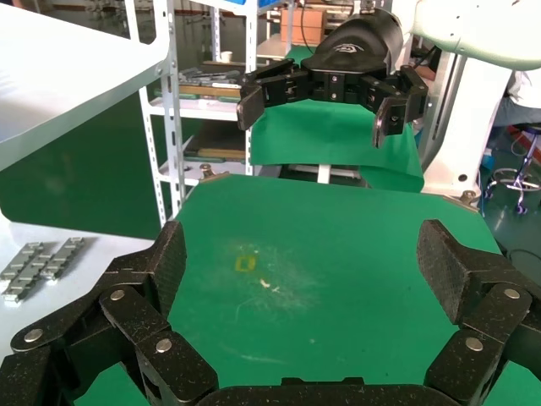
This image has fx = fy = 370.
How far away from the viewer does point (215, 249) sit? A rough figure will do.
The camera is 60 cm from point (215, 249).
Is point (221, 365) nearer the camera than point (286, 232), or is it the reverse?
Point (221, 365), I think.
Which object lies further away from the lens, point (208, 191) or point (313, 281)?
Point (208, 191) is farther.
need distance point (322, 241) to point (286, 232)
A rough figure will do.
Somewhere around 6 cm.
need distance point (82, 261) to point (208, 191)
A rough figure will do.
roughly 28 cm
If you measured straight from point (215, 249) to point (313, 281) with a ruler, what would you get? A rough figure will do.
It comes to 17 cm.
